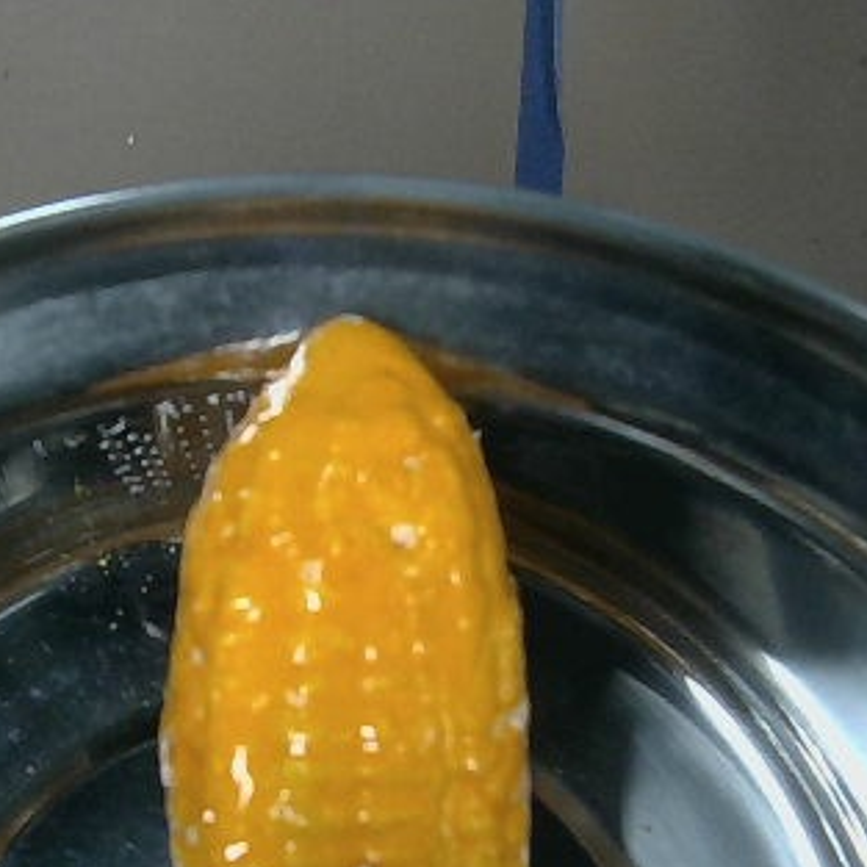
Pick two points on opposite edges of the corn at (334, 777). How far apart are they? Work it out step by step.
True size ≈ 4.2 cm
Endpoints: (165, 782), (530, 773)
Size in the image = √((530 - 165)² + (782 - 773)²) = 365 px
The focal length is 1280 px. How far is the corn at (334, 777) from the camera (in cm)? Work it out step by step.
Depth = focal length · true size / size in the image = 1280 · 4.2 / 365 = 14.7 cm
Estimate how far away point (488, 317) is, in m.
0.168
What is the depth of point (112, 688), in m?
0.221
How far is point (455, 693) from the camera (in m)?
0.144
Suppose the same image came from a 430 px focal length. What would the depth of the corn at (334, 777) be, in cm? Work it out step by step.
Depth = focal length · true size / size in the image = 430 · 4.2 / 365 = 4.9 cm
